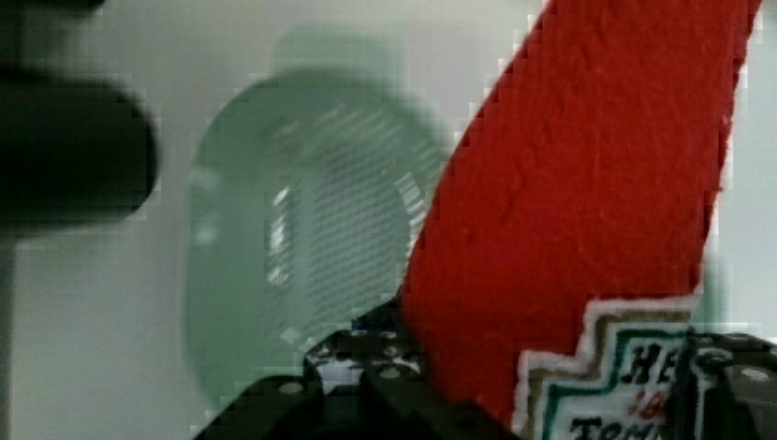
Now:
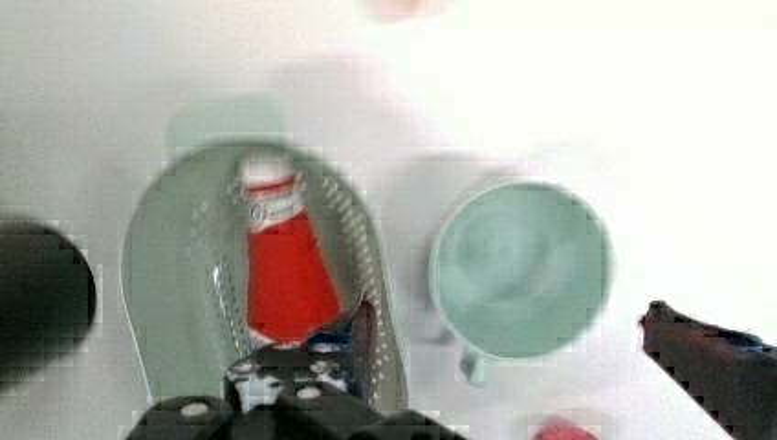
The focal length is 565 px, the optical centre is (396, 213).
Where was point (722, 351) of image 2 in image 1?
on the gripper
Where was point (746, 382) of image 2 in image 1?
on the gripper
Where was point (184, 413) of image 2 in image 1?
on the gripper
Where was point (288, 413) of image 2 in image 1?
on the gripper
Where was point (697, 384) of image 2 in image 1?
on the gripper
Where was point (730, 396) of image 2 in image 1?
on the gripper
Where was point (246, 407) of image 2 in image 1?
on the gripper
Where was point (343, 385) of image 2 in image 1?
on the gripper
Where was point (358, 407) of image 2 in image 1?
on the gripper
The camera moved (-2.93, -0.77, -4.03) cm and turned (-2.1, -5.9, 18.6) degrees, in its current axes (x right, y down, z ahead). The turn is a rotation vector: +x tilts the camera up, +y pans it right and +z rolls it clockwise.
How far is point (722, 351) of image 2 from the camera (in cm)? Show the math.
Match in image 1: it moves with the camera, so can't triangulate
Depth by eye ≈ 13.2 cm
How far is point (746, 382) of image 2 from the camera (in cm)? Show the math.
Match in image 1: it moves with the camera, so can't triangulate
Depth by eye ≈ 12.2 cm
